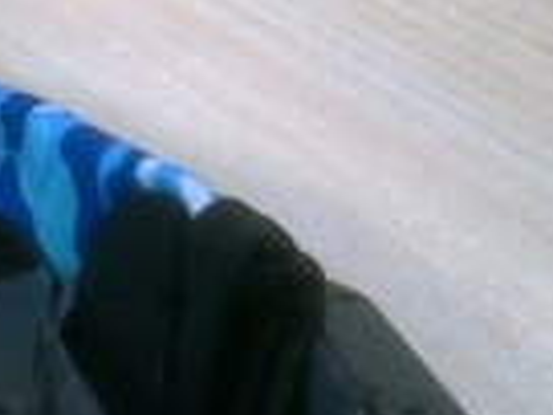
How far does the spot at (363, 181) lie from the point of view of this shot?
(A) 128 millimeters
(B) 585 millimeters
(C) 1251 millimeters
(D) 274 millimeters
(A)
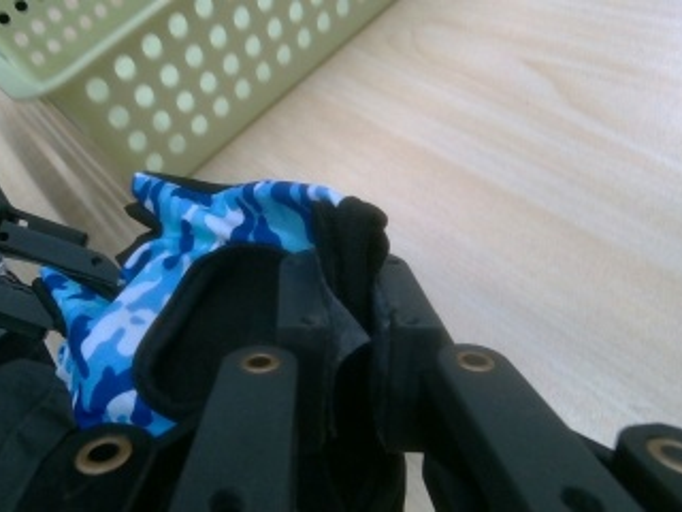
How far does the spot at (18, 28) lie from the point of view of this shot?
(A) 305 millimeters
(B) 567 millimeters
(A)
